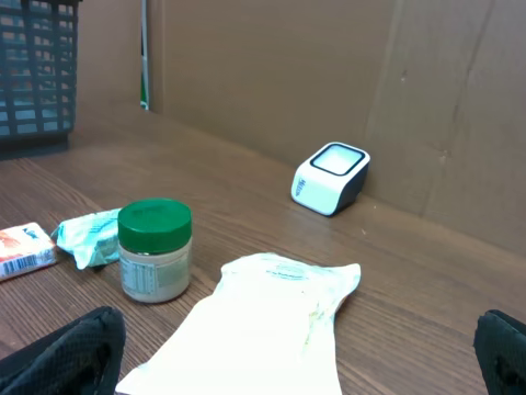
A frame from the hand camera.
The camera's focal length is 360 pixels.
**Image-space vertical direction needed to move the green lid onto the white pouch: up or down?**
down

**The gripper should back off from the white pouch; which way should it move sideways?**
right

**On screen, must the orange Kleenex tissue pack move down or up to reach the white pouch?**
down

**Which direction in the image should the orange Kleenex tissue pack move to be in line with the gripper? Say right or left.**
right

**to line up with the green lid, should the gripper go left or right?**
left

